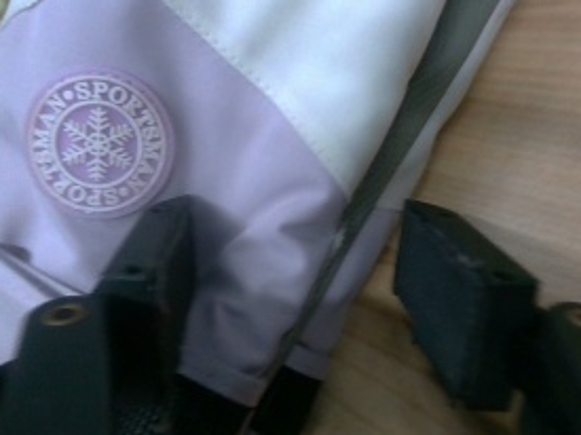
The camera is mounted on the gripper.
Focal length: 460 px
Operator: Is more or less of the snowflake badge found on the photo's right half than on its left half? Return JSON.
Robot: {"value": "less"}
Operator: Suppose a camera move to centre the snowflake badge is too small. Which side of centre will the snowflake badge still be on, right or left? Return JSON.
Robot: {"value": "left"}
